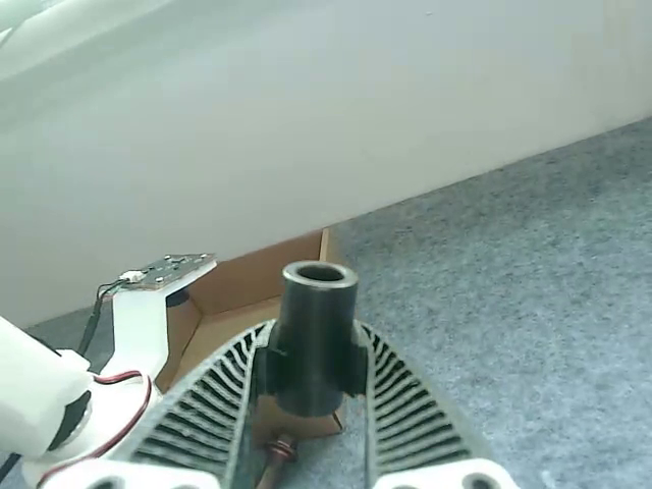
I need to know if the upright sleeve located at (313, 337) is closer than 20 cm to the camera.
Yes
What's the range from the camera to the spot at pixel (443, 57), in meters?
0.395 m
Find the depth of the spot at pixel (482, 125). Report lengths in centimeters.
42.4 cm
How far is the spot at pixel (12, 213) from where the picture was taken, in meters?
0.488 m
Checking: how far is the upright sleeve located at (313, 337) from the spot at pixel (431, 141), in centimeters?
35.8 cm
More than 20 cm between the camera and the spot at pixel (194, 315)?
Yes
